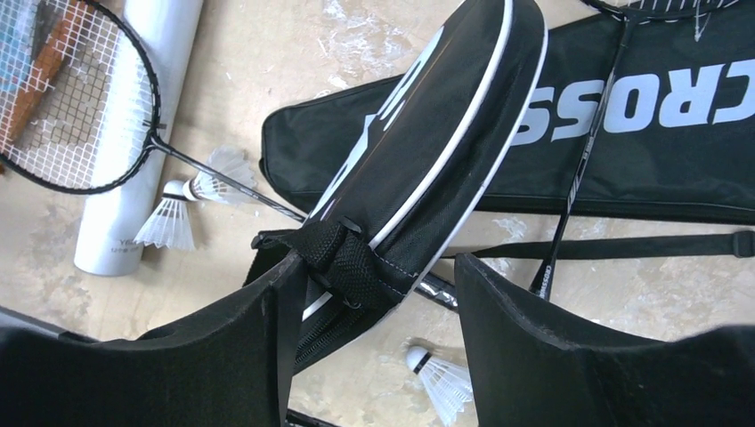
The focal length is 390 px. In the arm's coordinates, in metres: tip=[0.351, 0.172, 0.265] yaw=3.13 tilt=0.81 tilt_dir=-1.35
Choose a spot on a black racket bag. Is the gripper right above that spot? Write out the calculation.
Black racket bag: at (434, 138)
Where the gripper would land: (382, 257)
Error right in the picture ≈ 0.018 m
Error up in the picture ≈ 0.047 m
Picture right, in the arm's axes = (cos(yaw), sin(yaw)) = (cos(3.13), sin(3.13)) = (-1.000, 0.012)
Picture up, in the arm's axes = (-sin(yaw), cos(yaw)) = (-0.012, -1.000)
Move = error right × picture right + error up × picture up = 0.018 × (-1.000, 0.012) + 0.047 × (-0.012, -1.000) = (-0.019, -0.047) m
New position = tip + move = (0.351, 0.172) + (-0.019, -0.047) = (0.332, 0.125) m
Length of the move = √((-0.019)² + (-0.047)²) = 0.051 m
Lined up (within 0.02 m)? 0.051 ≥ 0.02, so no
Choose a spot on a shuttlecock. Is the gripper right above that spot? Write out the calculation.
Shuttlecock: at (166, 229)
Where the gripper would land: (382, 257)
Error right in the picture ≈ -0.297 m
Error up in the picture ≈ -0.024 m, ignoring height (the point only appears above the landing spot because of the viewpoint)
Picture right, in the arm's axes = (cos(yaw), sin(yaw)) = (cos(3.13), sin(3.13)) = (-1.000, 0.012)
Picture up, in the arm's axes = (-sin(yaw), cos(yaw)) = (-0.012, -1.000)
Move = error right × picture right + error up × picture up = -0.297 × (-1.000, 0.012) + (-0.024) × (-0.012, -1.000) = (0.297, 0.020) m
New position = tip + move = (0.351, 0.172) + (0.297, 0.020) = (0.648, 0.192) m
Length of the move = √(0.297² + 0.020²) = 0.298 m
Lined up (within 0.02 m)? 0.298 ≥ 0.02, so no
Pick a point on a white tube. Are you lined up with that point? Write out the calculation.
White tube: at (164, 20)
Where the gripper would land: (382, 257)
Error right in the picture ≈ -0.269 m
Error up in the picture ≈ 0.187 m
Picture right, in the arm's axes = (cos(yaw), sin(yaw)) = (cos(3.13), sin(3.13)) = (-1.000, 0.012)
Picture up, in the arm's axes = (-sin(yaw), cos(yaw)) = (-0.012, -1.000)
Move = error right × picture right + error up × picture up = -0.269 × (-1.000, 0.012) + 0.187 × (-0.012, -1.000) = (0.267, -0.190) m
New position = tip + move = (0.351, 0.172) + (0.267, -0.190) = (0.618, -0.018) m
Length of the move = √(0.267² + (-0.190)²) = 0.328 m
Lined up (within 0.02 m)? 0.328 ≥ 0.02, so no
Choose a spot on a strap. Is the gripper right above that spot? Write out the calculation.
Strap: at (734, 244)
Where the gripper would land: (382, 257)
Error right in the picture ≈ 0.259 m
Error up in the picture ≈ -0.028 m, ignoring height (the point only appears above the landing spot because of the viewpoint)
Picture right, in the arm's axes = (cos(yaw), sin(yaw)) = (cos(3.13), sin(3.13)) = (-1.000, 0.012)
Picture up, in the arm's axes = (-sin(yaw), cos(yaw)) = (-0.012, -1.000)
Move = error right × picture right + error up × picture up = 0.259 × (-1.000, 0.012) + (-0.028) × (-0.012, -1.000) = (-0.259, 0.031) m
New position = tip + move = (0.351, 0.172) + (-0.259, 0.031) = (0.092, 0.203) m
Length of the move = √((-0.259)² + 0.031²) = 0.261 m
Lined up (within 0.02 m)? 0.261 ≥ 0.02, so no
